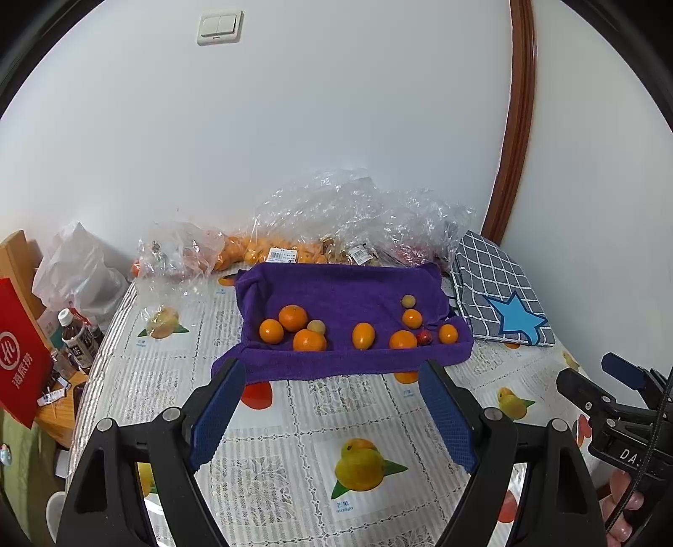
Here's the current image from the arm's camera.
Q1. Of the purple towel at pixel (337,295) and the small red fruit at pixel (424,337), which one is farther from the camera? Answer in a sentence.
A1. Checking the small red fruit at pixel (424,337) against the purple towel at pixel (337,295), the farther from the camera turns out to be the purple towel.

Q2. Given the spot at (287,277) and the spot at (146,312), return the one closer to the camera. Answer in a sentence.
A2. Of the spot at (287,277) and the spot at (146,312), the lower depth value goes to the spot at (146,312).

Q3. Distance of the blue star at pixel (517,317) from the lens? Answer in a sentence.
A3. The blue star at pixel (517,317) has a depth from the camera of 43.1 centimeters.

